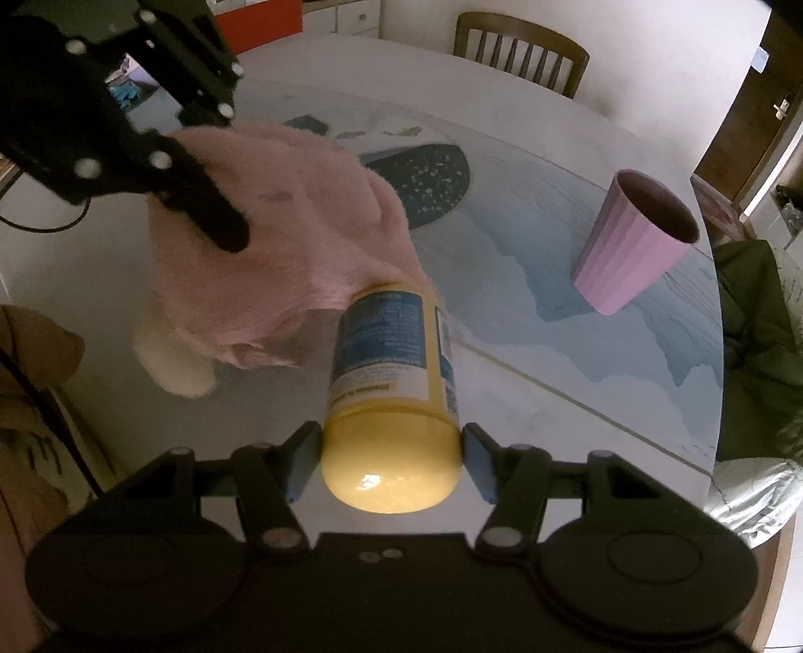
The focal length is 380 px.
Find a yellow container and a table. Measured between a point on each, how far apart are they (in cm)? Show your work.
Yellow container: at (392, 402), depth ≈ 13.2 cm
Table: at (527, 382), depth ≈ 23.8 cm
Offset in the image plane ≈ 9.0 cm
Depth offset = 23.8 - 13.2 = 10.6 cm
Total distance = sqrt(offset in the image plane^2 + depth offset^2) = sqrt(9.0^2 + 10.6^2) = 13.9 cm
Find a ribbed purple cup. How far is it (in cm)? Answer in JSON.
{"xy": [635, 246], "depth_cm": 20.4}
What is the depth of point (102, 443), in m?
0.19
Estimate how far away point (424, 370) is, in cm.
14.7
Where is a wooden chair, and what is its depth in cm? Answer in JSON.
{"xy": [528, 33], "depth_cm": 84.6}
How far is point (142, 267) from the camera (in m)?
0.26
